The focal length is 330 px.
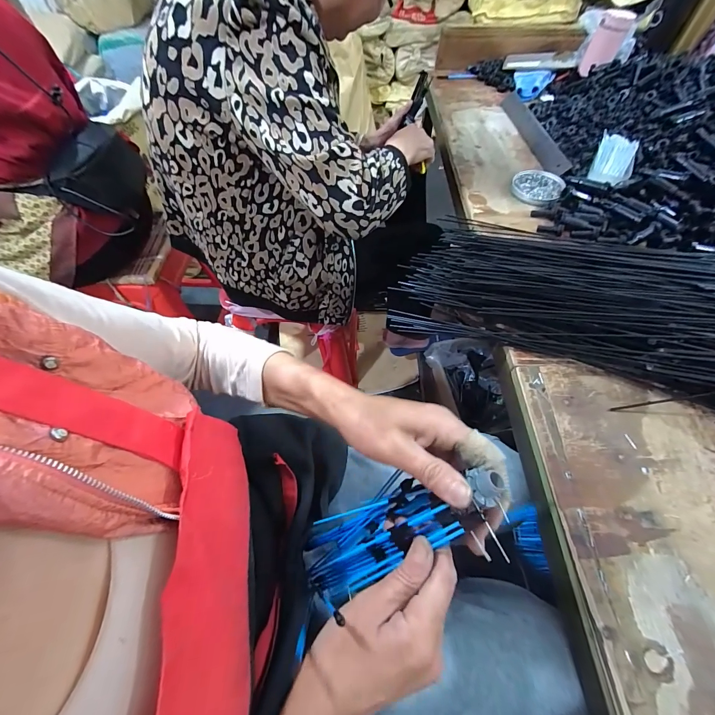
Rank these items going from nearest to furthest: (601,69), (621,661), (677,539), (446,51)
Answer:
(621,661) < (677,539) < (601,69) < (446,51)

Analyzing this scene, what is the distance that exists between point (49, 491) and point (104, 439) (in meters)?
0.04

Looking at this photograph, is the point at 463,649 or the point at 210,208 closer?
the point at 463,649

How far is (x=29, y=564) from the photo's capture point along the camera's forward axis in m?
0.14

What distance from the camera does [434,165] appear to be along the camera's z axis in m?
1.83

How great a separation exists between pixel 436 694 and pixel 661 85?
1037 mm

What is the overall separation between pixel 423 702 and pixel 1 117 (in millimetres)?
1039

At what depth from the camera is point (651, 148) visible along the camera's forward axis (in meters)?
0.58

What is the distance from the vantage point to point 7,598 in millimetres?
136

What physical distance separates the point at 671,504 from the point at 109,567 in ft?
1.54

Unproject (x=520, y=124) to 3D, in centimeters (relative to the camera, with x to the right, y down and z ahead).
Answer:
(34.6, -49.3, 69.3)

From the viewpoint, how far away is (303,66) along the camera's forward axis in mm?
423

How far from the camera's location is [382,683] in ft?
0.64

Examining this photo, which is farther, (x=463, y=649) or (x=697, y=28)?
(x=697, y=28)

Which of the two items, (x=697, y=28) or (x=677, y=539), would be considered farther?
(x=697, y=28)

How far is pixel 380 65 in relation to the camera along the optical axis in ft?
5.60

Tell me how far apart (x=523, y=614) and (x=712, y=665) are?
138mm

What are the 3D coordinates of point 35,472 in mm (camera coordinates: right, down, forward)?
(-136, 48, 139)

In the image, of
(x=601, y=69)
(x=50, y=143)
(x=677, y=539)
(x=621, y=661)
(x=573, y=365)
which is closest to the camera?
(x=621, y=661)

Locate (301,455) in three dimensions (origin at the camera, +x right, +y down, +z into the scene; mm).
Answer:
(-73, 129, 433)

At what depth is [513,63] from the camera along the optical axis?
2.628 ft

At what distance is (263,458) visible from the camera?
42.4 cm

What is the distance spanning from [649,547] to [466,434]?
24.6 cm
